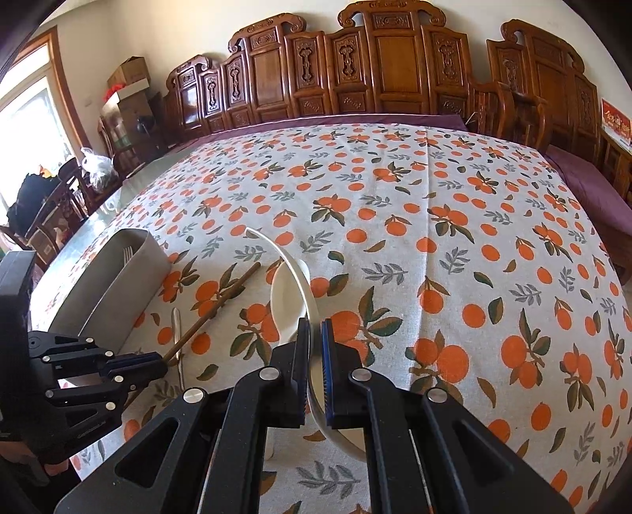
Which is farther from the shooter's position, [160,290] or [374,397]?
[160,290]

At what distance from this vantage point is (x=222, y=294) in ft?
0.72

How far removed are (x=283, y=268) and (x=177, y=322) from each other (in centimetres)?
12.0

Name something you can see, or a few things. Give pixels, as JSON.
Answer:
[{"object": "white ladle", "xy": [300, 277]}]

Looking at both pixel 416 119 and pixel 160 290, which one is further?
pixel 416 119

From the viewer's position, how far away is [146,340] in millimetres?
198

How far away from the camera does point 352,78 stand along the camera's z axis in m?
0.91

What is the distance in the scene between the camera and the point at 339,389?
7.5 cm

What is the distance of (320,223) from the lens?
26.4 cm

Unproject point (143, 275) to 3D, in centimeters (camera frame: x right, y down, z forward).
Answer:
(-19.0, 1.0, 22.2)

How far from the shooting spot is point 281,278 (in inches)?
7.63

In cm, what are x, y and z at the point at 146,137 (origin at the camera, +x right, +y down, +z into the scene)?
(-130.4, -99.8, 135.0)

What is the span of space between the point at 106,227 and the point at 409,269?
2.231 feet

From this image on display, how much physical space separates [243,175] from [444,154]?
0.36 m

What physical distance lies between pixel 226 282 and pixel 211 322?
4.5 centimetres

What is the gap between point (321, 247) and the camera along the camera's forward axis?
0.24 m

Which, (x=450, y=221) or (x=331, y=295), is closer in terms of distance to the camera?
(x=331, y=295)

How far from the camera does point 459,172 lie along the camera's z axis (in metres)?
0.30
